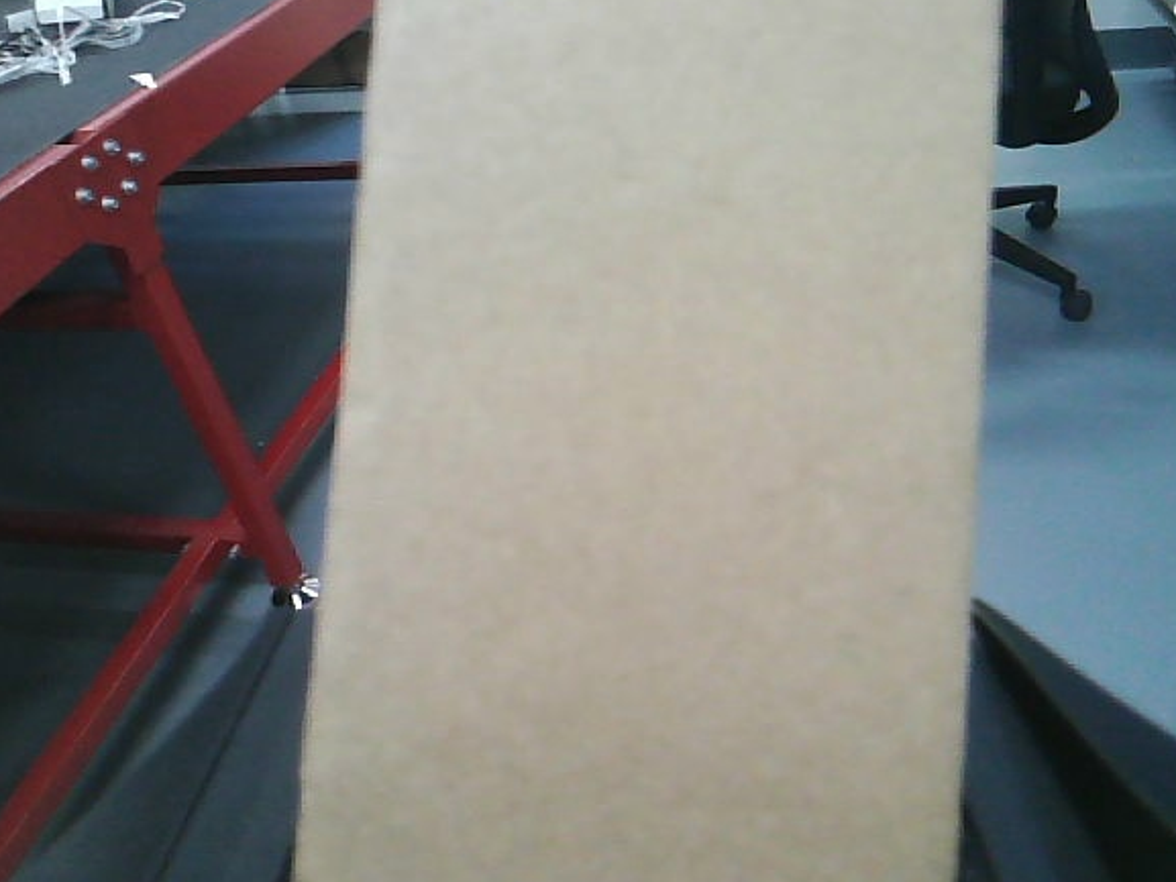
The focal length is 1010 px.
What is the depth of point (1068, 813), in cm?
7.7
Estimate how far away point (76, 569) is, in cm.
149.1
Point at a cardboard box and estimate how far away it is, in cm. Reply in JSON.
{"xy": [663, 432], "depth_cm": 7.7}
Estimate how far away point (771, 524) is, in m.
0.076
